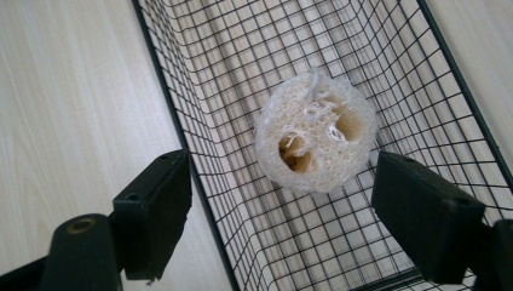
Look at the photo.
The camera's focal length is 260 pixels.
Query: With the basket @ (300, 241) as the destination, does the pale loofah sponge travel closer to the camera or farther from the camera? Answer in JSON.
Result: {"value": "farther"}
Query: The pale loofah sponge doesn't move. Which direction in the frame, up or down, does the basket @ (300, 241) have to travel to reach it? Answer in JSON.
Result: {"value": "up"}
Query: Is the pale loofah sponge narrow enough to fit between the fingers when they open to 4.9 inches? Answer in JSON.
Result: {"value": true}
